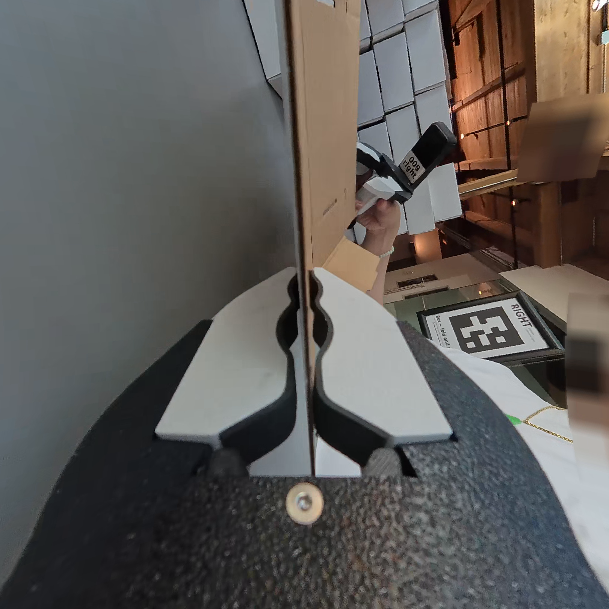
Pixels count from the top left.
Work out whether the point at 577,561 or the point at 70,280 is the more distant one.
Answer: The point at 70,280.
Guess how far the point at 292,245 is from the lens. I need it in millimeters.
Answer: 341 mm.
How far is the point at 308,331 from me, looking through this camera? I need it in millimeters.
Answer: 117 mm.
